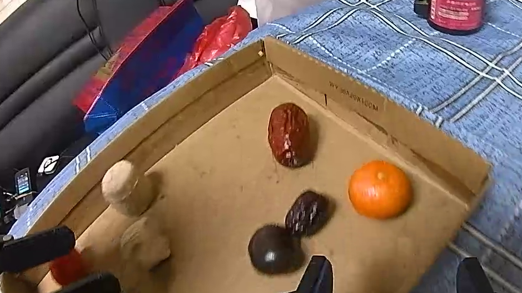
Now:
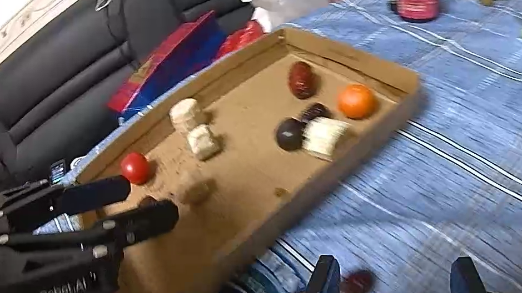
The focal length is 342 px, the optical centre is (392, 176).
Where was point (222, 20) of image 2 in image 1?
[202, 4]
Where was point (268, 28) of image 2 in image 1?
[254, 15]
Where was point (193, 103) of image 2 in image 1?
[128, 172]
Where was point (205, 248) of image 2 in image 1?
out of view
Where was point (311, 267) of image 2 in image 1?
out of view
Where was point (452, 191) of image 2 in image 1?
out of view
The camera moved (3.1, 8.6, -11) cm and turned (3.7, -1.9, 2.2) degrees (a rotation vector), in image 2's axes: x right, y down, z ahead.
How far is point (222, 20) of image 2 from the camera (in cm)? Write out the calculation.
Same point in image 1: (202, 4)
Lens distortion: too large to triangulate
Estimated depth ≈ 92.0 cm
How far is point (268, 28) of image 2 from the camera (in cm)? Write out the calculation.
Same point in image 1: (254, 15)
Lens distortion: too large to triangulate
Estimated depth ≈ 77.9 cm
